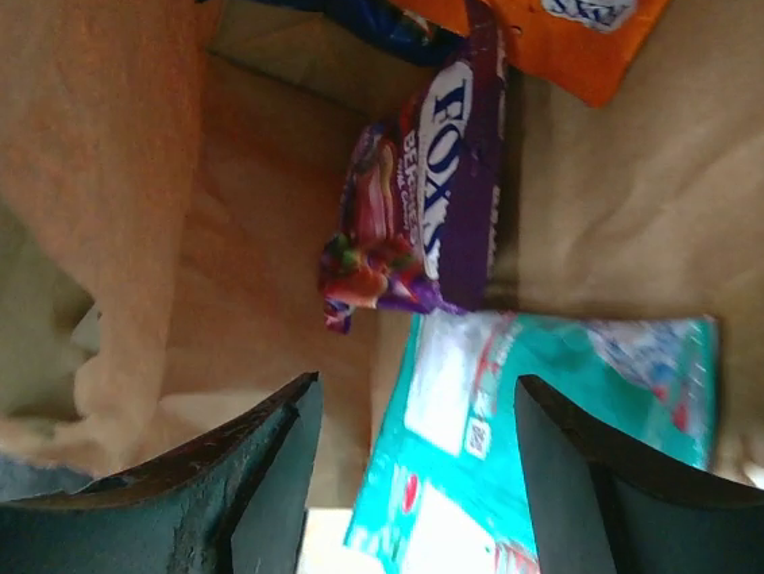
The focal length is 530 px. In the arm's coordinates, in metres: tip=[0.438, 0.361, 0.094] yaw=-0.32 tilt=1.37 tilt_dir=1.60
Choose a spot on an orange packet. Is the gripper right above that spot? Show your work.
Orange packet: at (574, 31)
Going straight down, the gripper lands at: (592, 409)
Offset right in the image ~ 0.020 m (measured in the arm's xy plane; from this camera angle, the point appears left of the landing spot)
Offset up in the image ~ 0.141 m
Image right, in the arm's axes = (cos(yaw), sin(yaw)) = (cos(-0.32), sin(-0.32)) = (0.949, -0.315)
Image up, in the arm's axes = (-sin(yaw), cos(yaw)) = (0.315, 0.949)
Move = offset right * image right + offset up * image up = 0.020 * (0.949, -0.315) + 0.141 * (0.315, 0.949) = (0.063, 0.128) m
Target = tip + move = (0.438, 0.361) + (0.063, 0.128) = (0.501, 0.489) m
Distance to move = sqrt(0.063**2 + 0.128**2) = 0.143 m
Lined up (within 0.02 m)? 0.143 >= 0.02, so no
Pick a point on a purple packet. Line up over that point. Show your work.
Purple packet: at (452, 166)
Going straight down, the gripper lands at: (592, 409)
Offset right in the image ~ -0.022 m
Offset up in the image ~ 0.094 m
Image right, in the arm's axes = (cos(yaw), sin(yaw)) = (cos(-0.32), sin(-0.32)) = (0.949, -0.315)
Image up, in the arm's axes = (-sin(yaw), cos(yaw)) = (0.315, 0.949)
Move = offset right * image right + offset up * image up = -0.022 * (0.949, -0.315) + 0.094 * (0.315, 0.949) = (0.009, 0.096) m
Target = tip + move = (0.438, 0.361) + (0.009, 0.096) = (0.447, 0.457) m
Distance to move = sqrt(0.009**2 + 0.096**2) = 0.096 m
Lined up before moving (within 0.02 m)? 0.096 >= 0.02, so no
